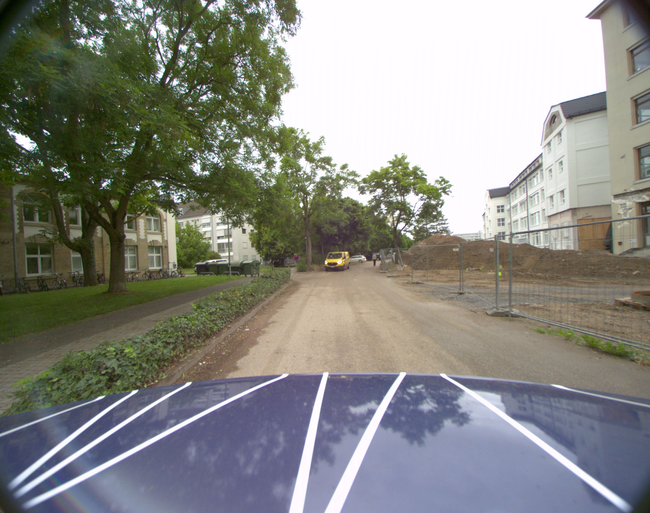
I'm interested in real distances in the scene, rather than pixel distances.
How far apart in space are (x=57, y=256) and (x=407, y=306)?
78.2 ft

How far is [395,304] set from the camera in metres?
7.96

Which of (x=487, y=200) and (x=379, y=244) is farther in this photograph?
(x=487, y=200)

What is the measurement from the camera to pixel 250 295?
6.58m

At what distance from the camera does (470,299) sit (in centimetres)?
832

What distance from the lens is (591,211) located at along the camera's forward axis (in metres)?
27.5

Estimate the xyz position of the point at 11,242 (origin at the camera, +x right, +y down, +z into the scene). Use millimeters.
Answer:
(-20152, -1037, 14633)

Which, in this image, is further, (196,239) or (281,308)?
(196,239)

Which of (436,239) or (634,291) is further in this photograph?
(436,239)

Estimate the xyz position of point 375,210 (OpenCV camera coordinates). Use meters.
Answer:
(5.37, -5.31, 25.14)

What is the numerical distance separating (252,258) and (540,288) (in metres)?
51.2

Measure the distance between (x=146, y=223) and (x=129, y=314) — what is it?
1900 centimetres

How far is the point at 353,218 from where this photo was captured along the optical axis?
33.3 m

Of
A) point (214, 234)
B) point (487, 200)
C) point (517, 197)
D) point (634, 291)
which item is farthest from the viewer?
point (487, 200)

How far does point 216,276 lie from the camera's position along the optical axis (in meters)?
20.3

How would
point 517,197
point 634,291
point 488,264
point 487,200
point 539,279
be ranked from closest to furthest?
point 634,291
point 539,279
point 488,264
point 517,197
point 487,200

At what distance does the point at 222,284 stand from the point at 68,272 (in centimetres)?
1291

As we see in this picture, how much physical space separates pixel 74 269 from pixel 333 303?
71.9ft

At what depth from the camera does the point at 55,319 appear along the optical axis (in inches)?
252

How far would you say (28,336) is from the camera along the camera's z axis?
494 centimetres

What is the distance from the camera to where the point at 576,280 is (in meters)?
11.0

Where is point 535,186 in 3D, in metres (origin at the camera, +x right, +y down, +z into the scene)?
(42.86, -14.90, 46.79)

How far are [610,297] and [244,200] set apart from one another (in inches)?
461
